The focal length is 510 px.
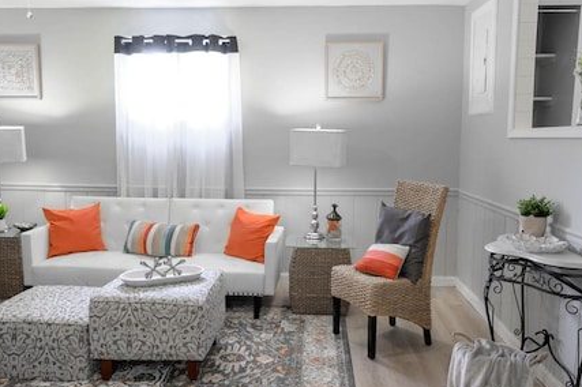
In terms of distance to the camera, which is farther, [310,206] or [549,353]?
[310,206]

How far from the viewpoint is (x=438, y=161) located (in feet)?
14.6

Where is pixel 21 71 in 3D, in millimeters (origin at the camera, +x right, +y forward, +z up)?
(-2413, 4448, 1090)

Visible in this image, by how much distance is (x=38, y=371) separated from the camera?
106 inches

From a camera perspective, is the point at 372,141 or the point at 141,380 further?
the point at 372,141

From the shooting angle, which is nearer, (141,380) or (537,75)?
(141,380)

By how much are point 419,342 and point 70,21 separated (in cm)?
387

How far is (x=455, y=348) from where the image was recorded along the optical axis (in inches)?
96.8

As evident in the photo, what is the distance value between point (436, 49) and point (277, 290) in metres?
2.46

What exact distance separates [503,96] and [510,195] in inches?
26.2

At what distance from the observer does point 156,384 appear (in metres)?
2.69

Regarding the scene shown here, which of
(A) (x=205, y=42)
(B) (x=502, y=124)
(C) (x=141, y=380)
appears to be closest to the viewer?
(C) (x=141, y=380)

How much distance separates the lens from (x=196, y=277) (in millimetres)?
2996

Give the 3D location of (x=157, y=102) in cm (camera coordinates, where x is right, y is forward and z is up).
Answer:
(-116, 436, 79)

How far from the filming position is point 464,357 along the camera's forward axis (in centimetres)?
239

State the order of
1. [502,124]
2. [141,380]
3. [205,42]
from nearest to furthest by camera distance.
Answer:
[141,380], [502,124], [205,42]

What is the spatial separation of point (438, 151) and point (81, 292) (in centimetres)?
306

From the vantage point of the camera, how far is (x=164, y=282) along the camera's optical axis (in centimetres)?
288

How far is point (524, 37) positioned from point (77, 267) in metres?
3.38

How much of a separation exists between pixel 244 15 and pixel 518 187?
102 inches

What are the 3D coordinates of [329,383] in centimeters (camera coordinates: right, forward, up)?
(21, 277, -104)

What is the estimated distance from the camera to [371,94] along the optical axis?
437 cm

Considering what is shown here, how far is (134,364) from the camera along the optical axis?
2.91 m
